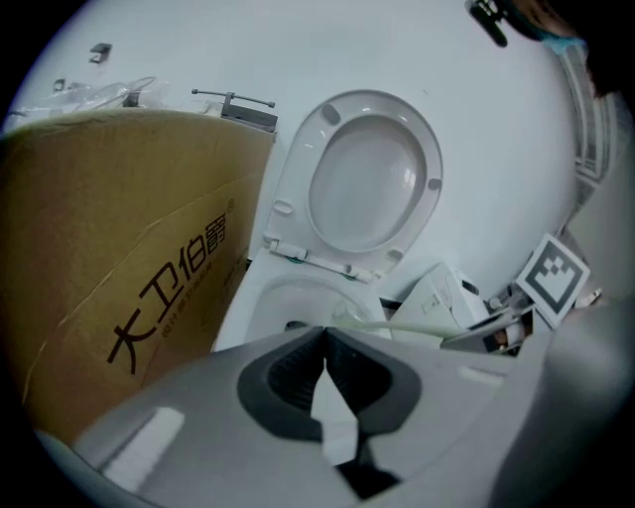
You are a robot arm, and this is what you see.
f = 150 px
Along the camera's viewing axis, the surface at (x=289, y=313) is 41.4 cm out.
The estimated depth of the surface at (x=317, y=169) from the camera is 26.6 cm.
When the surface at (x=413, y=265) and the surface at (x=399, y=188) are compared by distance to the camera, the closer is the surface at (x=399, y=188).
